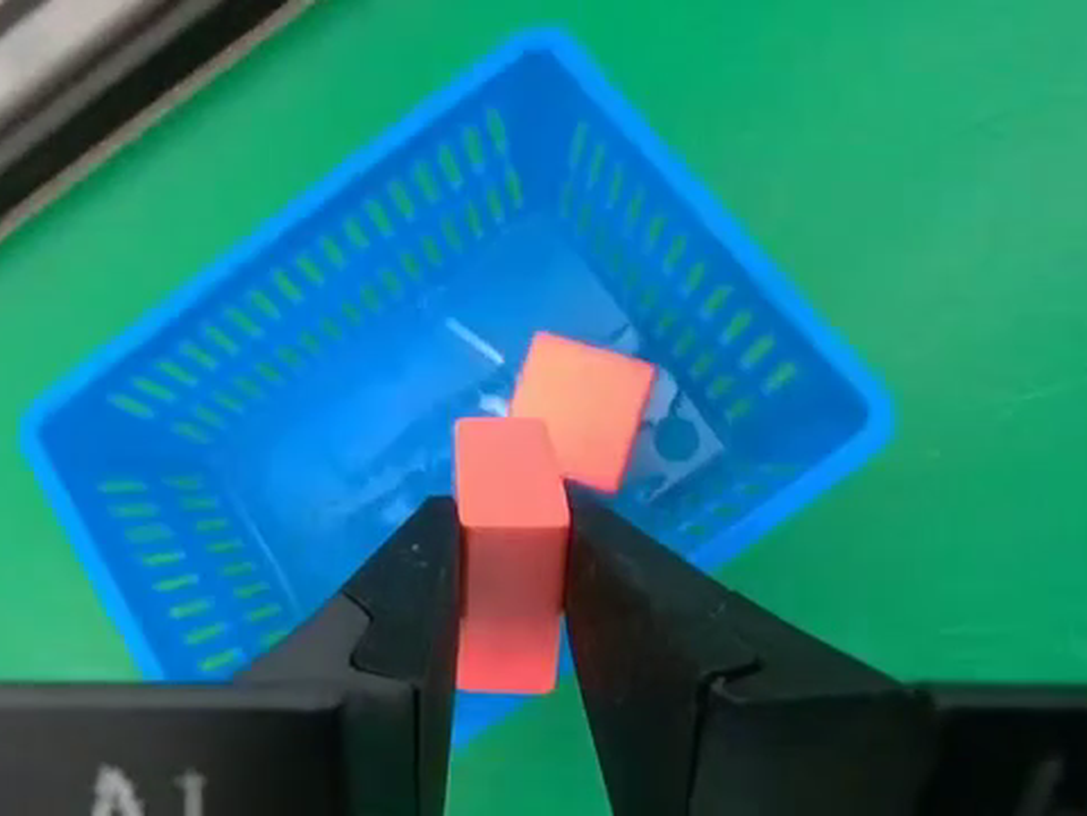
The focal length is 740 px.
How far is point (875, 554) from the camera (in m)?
0.183
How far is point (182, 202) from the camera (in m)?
0.235
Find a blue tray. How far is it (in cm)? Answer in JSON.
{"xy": [238, 443], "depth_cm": 21.6}
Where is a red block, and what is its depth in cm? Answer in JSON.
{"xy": [510, 495], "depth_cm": 10.3}
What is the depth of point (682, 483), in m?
0.193
